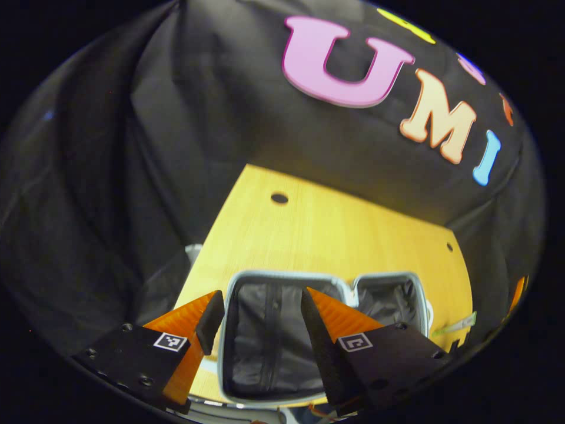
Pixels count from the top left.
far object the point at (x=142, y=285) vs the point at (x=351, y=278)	the point at (x=142, y=285)
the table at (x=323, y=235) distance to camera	49cm
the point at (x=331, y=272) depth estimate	41cm
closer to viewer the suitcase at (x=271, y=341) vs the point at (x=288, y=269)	the suitcase at (x=271, y=341)
